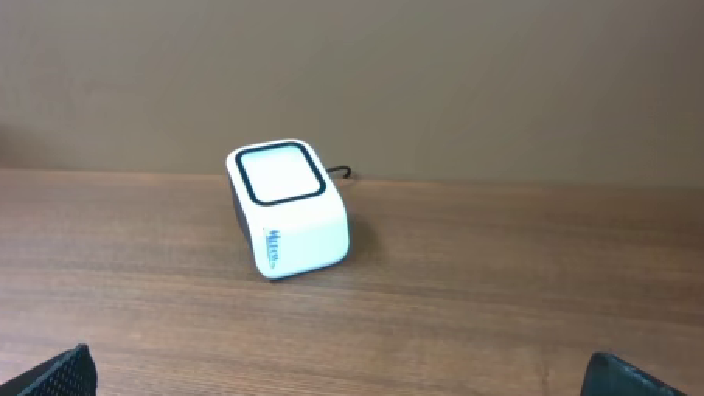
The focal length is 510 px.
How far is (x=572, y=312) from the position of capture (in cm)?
40.0

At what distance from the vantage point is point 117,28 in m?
0.604

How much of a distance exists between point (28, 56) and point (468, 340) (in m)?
0.642

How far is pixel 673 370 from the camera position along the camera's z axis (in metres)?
0.343

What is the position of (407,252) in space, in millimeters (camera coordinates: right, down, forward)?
(53, 52, 487)

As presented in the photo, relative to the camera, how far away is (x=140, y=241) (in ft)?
1.706

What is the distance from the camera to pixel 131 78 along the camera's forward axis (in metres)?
0.631

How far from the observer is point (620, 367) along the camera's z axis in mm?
85

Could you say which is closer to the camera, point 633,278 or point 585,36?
point 633,278

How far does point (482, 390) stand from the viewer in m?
0.333

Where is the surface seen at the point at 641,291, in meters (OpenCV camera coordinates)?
(0.239, 0.077, 0.423)

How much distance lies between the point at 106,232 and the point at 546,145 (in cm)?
50.6

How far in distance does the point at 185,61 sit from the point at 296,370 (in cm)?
42.0

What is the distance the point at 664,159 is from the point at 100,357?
0.603m

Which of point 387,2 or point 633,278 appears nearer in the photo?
point 633,278

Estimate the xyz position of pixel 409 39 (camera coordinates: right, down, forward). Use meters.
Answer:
(0.063, -0.176, 0.559)

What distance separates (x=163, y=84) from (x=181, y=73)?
29 mm

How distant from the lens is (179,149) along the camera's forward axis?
0.669m

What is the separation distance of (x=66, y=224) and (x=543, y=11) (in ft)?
1.866

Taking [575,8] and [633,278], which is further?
[575,8]

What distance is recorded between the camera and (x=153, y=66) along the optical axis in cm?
62.0

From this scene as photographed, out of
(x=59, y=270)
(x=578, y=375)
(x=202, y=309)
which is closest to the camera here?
(x=578, y=375)

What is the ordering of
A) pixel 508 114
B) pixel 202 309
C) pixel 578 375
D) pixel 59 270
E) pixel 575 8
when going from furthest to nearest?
pixel 508 114 → pixel 575 8 → pixel 59 270 → pixel 202 309 → pixel 578 375
